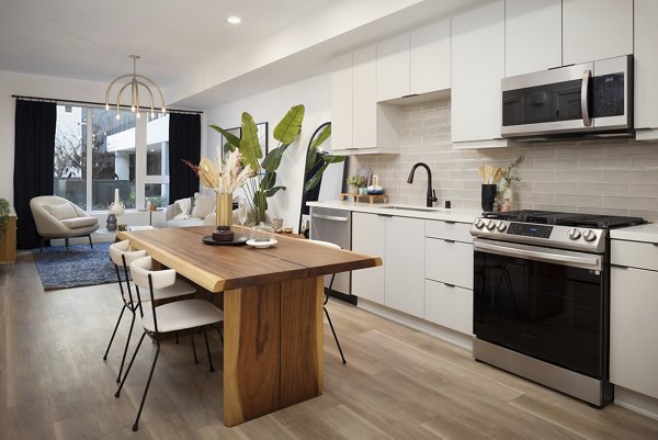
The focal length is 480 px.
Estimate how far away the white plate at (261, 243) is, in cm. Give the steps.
Edge pixels: (245, 243), (277, 243)
Real size ≈ 19.7 cm
Size in the image = 277 − 245 = 32 px
Distance = focal length × real size / size in the image = 480 × 19.7 / 32 = 295.5 cm
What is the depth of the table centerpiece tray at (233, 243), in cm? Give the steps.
Edge pixels: (201, 240), (247, 240)
Real size ≈ 29.7 cm
Size in the image = 247 − 201 = 46 px
Distance = focal length × real size / size in the image = 480 × 29.7 / 46 = 309.9 cm
